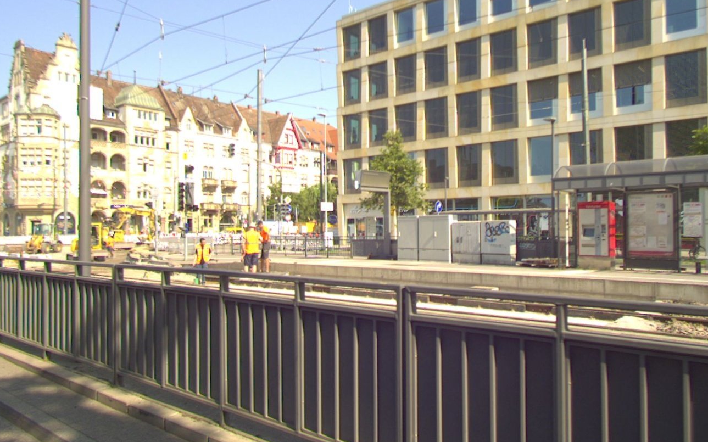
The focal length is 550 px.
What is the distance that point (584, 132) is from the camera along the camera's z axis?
1147 inches

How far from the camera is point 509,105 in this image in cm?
3746

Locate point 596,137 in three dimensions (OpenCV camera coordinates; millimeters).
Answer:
(15000, -4986, 33772)

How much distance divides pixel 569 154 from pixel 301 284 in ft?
81.5

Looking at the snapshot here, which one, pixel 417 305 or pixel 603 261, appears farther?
pixel 603 261

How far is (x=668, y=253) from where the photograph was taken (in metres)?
15.1

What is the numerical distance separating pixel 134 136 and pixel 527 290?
229 feet

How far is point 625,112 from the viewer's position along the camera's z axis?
32.7 meters

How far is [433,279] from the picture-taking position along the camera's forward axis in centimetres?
1495

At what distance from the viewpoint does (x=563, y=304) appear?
36.9 ft

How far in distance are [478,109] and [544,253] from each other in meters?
23.2

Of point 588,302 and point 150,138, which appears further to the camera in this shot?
point 150,138

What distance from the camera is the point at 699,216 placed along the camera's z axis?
48.0 feet

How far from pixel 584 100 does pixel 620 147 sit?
560cm

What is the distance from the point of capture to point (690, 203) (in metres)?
14.8

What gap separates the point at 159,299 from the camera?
914 centimetres

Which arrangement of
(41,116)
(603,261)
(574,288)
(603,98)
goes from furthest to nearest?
1. (41,116)
2. (603,98)
3. (603,261)
4. (574,288)

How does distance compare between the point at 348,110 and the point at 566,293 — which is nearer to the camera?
the point at 566,293

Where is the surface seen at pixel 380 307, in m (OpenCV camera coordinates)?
(0.53, 1.68, 10.91)

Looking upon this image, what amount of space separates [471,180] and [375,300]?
92.4ft

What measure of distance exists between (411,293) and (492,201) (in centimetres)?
2568

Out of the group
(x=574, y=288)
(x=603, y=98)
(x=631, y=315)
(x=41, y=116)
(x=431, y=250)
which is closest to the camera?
(x=631, y=315)

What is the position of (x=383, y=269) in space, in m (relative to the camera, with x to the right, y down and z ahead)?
(0.86, 1.39, 16.11)
